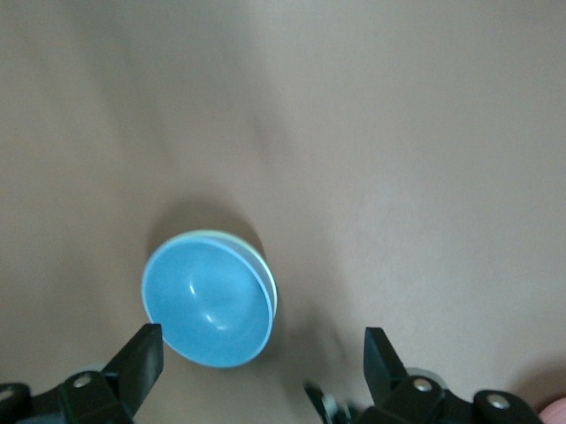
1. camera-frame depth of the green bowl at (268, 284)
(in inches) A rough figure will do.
The depth is 14 in.
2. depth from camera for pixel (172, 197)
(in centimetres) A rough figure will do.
Close to 37 cm.
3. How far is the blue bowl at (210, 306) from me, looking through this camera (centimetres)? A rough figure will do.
38 cm or so.
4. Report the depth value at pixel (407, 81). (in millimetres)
Its depth is about 331 mm.
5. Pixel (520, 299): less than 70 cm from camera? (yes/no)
Yes.
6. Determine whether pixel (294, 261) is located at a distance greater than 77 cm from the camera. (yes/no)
No.
